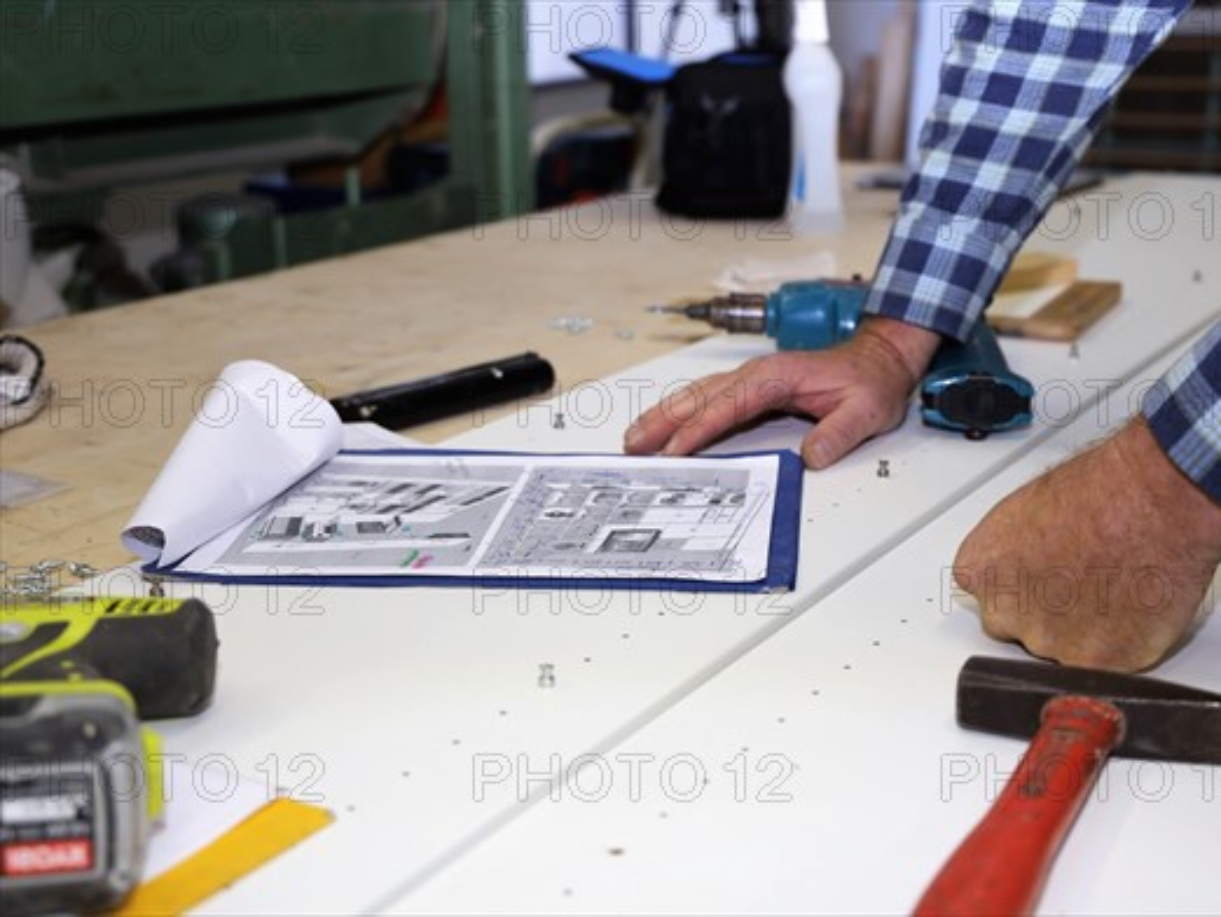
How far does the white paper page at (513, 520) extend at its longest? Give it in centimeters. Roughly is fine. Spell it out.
twenty-seven centimetres
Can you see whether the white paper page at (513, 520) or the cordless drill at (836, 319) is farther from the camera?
the cordless drill
